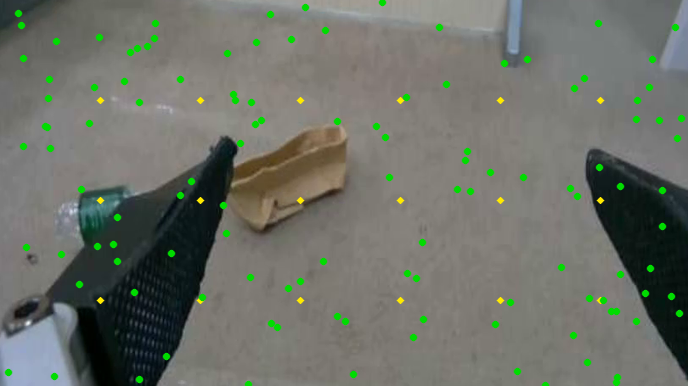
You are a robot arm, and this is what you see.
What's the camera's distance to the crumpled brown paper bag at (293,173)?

62.0 centimeters

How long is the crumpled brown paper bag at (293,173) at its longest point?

18.5 centimeters

